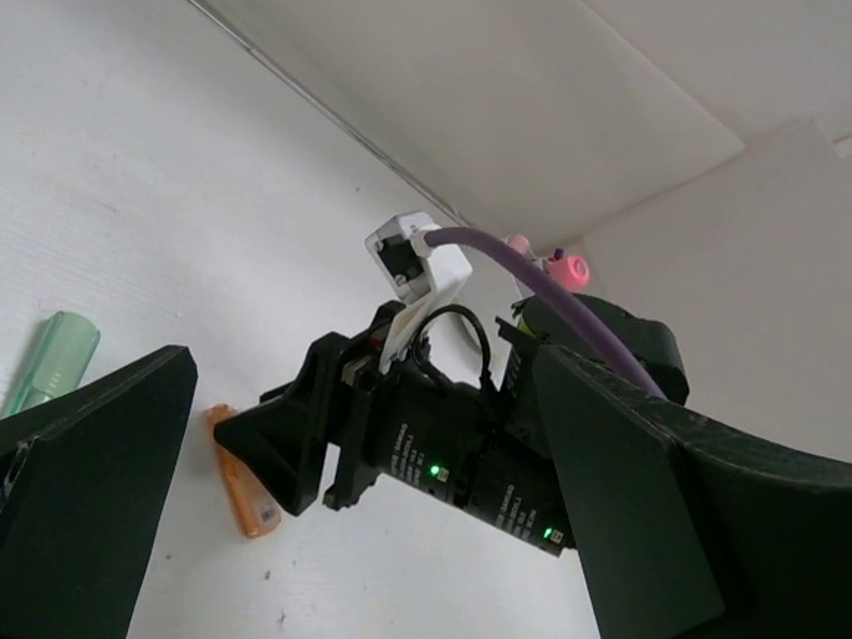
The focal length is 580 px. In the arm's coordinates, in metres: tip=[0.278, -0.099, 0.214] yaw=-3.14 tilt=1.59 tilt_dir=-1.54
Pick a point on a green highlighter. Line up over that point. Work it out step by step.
Green highlighter: at (62, 355)
Going straight down, the gripper lands at: (5, 530)
Error right in the picture ≈ -0.012 m (measured in the arm's xy plane; from this camera angle, the point appears right of the landing spot)
Error up in the picture ≈ 0.080 m
Picture right, in the arm's axes = (cos(yaw), sin(yaw)) = (cos(-3.14), sin(-3.14)) = (-1.000, -0.002)
Picture up, in the arm's axes = (-sin(yaw), cos(yaw)) = (0.002, -1.000)
Move = error right × picture right + error up × picture up = -0.012 × (-1.000, -0.002) + 0.080 × (0.002, -1.000) = (0.012, -0.080) m
Goal = tip + move = (0.278, -0.099) + (0.012, -0.080) = (0.290, -0.179) m
Distance to move = √(0.012² + (-0.080)²) = 0.081 m
Already lined up (within 0.02 m)? 0.081 ≥ 0.02, so no
